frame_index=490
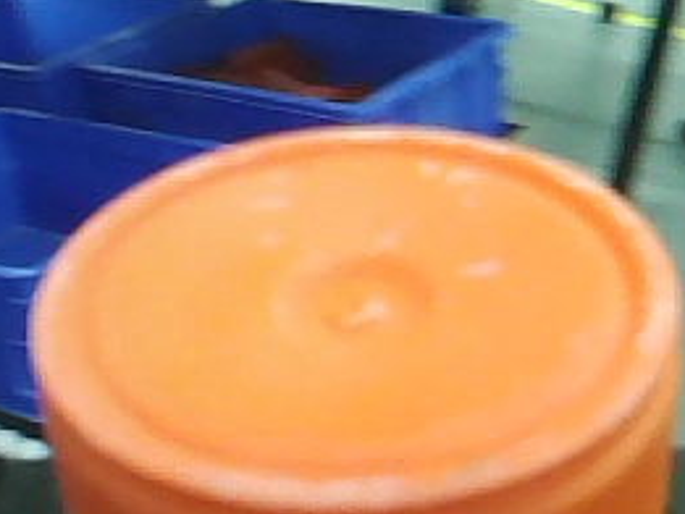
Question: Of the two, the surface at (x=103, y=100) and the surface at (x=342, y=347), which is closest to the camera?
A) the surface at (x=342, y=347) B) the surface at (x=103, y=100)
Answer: A)

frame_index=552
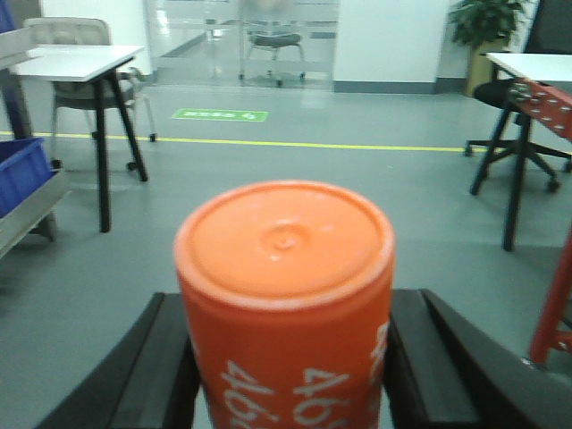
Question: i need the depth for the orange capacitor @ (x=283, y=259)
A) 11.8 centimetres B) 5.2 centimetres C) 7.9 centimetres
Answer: C)

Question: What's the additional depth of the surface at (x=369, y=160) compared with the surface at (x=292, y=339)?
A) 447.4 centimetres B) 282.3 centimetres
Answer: B)

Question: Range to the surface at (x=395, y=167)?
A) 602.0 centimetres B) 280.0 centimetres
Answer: B)

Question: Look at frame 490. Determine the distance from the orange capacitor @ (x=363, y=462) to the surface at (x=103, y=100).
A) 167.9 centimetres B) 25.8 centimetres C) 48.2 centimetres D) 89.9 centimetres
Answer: A)

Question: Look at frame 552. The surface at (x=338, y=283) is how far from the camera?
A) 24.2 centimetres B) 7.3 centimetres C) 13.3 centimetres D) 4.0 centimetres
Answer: B)

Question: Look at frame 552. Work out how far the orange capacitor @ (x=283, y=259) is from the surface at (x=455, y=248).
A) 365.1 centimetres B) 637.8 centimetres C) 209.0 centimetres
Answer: C)

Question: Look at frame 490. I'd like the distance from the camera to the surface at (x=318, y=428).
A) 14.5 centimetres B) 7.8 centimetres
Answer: B)

